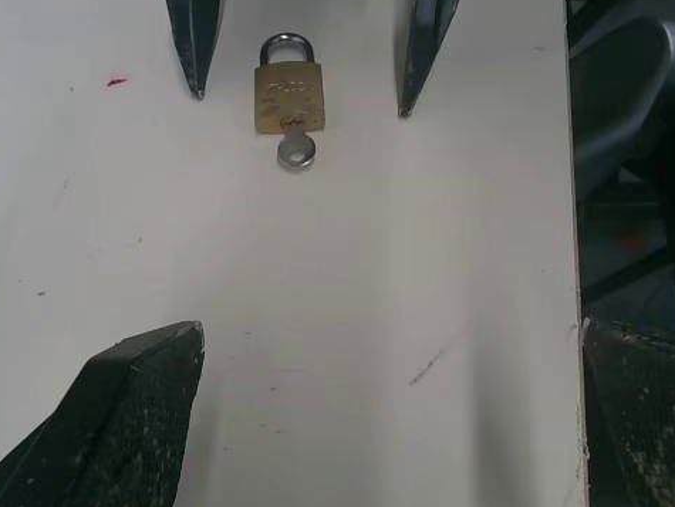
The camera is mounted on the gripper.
What's the distance between the padlock at 287,97 and the spot at pixel 120,350 (mm)? The spot at pixel 120,350 lies at a distance from the padlock at 287,97 of about 127 millimeters.
What's the distance between the spot at pixel 465,395 and the spot at pixel 549,456 (mm)? The spot at pixel 549,456 lies at a distance from the spot at pixel 465,395 of about 27 millimeters.
What's the distance between the spot at pixel 414,246 and the spot at pixel 105,354 (mm)? The spot at pixel 105,354 lies at a distance from the spot at pixel 414,246 of about 110 millimeters.
